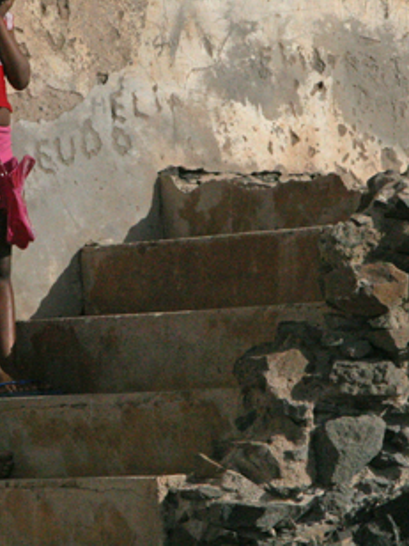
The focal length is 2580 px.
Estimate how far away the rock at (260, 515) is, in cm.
623.4
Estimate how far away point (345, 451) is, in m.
6.64
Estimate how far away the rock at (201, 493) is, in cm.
638.7
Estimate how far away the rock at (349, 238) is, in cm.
705.9
